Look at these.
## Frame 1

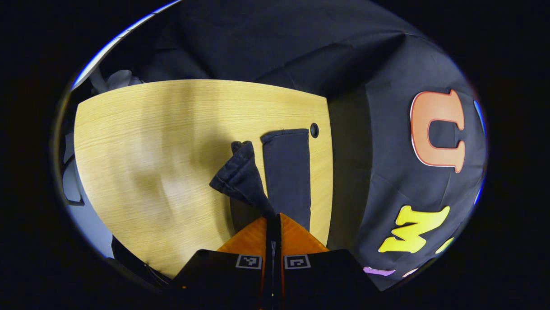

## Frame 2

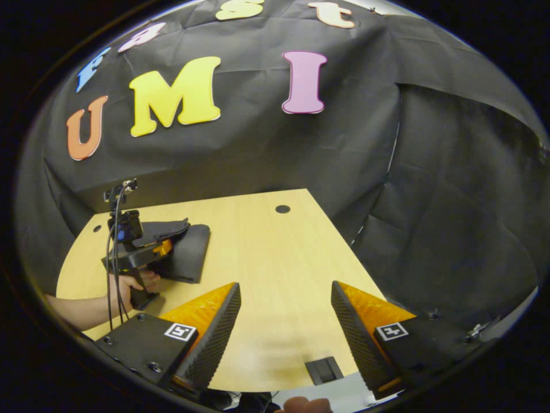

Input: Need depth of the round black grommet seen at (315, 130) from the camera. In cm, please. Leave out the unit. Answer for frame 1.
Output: 47
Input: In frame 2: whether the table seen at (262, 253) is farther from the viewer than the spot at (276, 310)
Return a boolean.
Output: True
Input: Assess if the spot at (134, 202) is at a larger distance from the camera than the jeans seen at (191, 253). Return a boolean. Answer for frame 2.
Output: True
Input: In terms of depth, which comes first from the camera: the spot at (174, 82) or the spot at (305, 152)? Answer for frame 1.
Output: spot at (174, 82)
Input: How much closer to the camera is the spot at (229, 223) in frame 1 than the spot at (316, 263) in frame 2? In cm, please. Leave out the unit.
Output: 18
